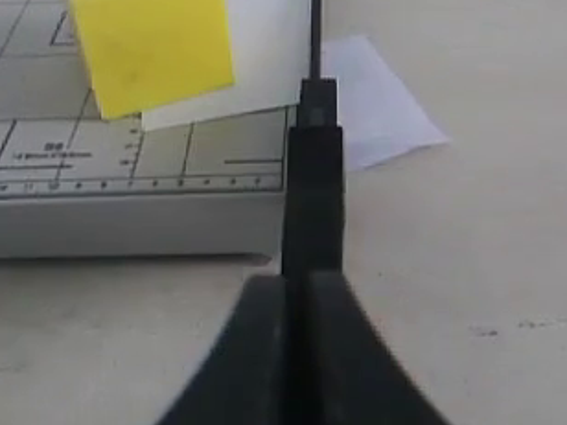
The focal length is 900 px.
Depth of the white paper near (267, 52) from the viewer? [inches]
=> 16.5in.
How far from the yellow cube near (146, 15) is the spot at (372, 234)? [inches]
=> 5.1in.
depth of the spot at (497, 267)
[inches]
=> 14.3in.
If I'm looking through this camera, how far away is the yellow cube near (146, 15)? [inches]
=> 14.3in.
What's the spatial distance between the spot at (497, 267) and the white paper near (267, 52)? [inches]
=> 5.7in.
The spot at (148, 4) is less than 7.8in from camera, true? Yes or no?
=> No.
Find the depth of the spot at (76, 282). [inches]
=> 14.7in.
